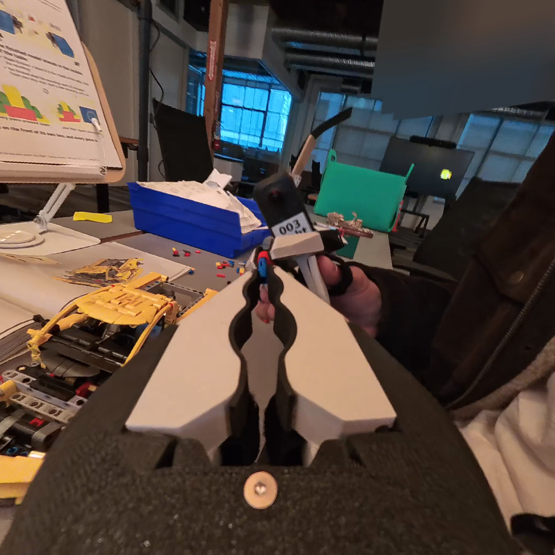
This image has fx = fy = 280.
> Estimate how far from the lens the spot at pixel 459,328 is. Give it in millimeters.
Around 290 mm
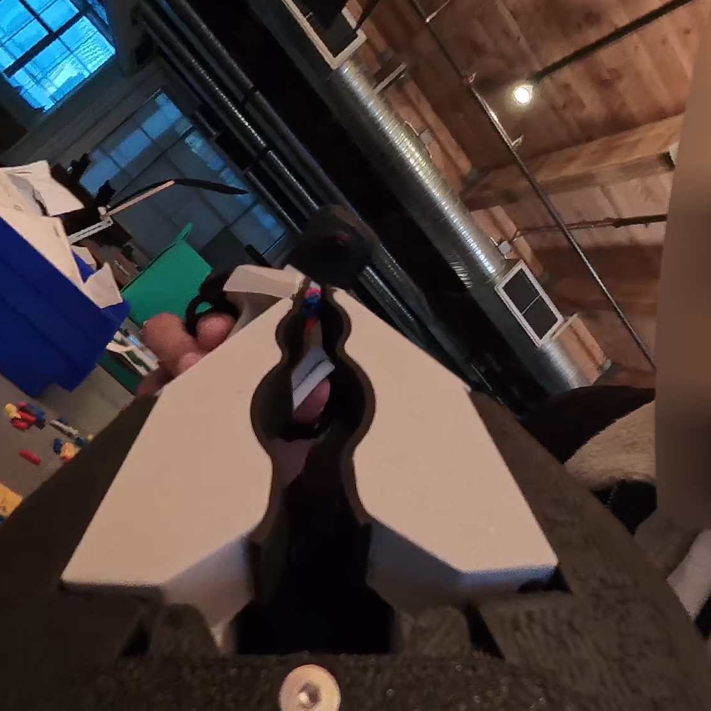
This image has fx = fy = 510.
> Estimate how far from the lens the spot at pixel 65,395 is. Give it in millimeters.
Around 517 mm
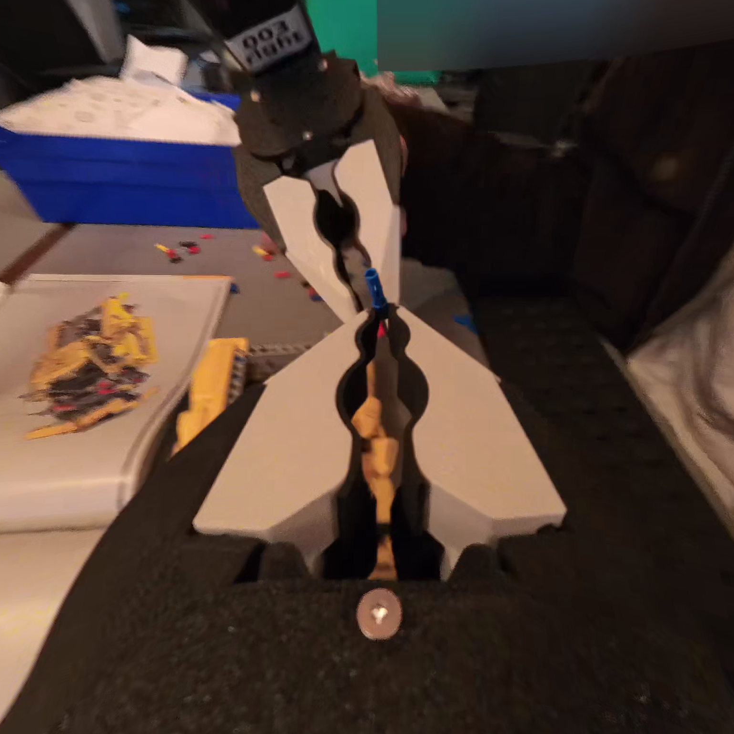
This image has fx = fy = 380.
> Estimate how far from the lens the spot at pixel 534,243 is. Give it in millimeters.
Around 327 mm
